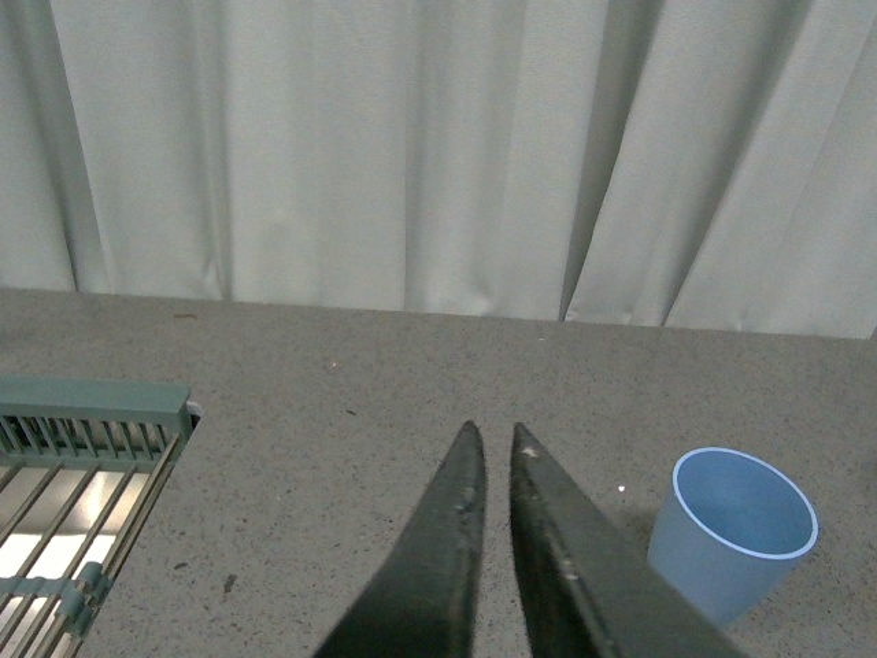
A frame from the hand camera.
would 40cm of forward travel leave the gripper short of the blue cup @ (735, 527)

no

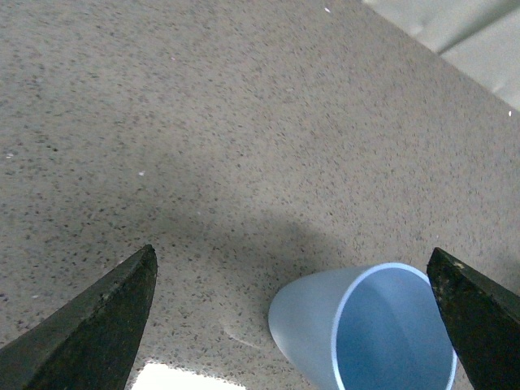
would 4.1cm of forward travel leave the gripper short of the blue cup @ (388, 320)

yes

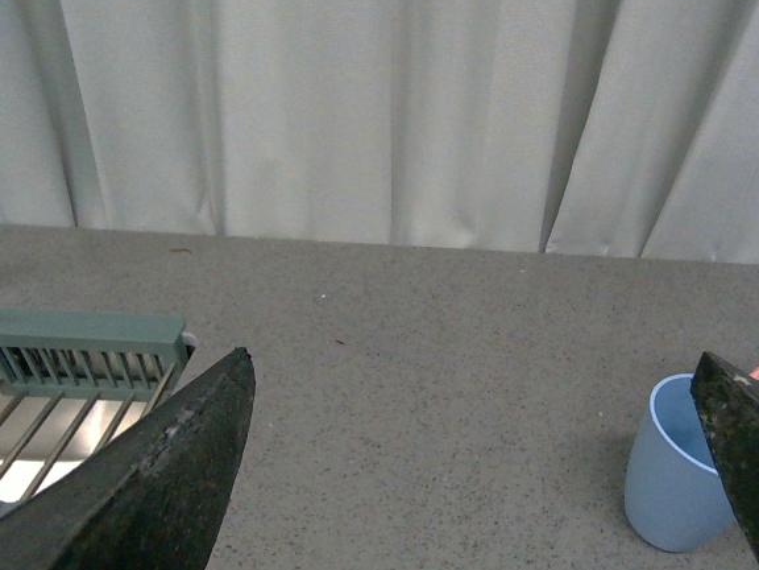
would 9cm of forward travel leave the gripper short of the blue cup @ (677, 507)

yes

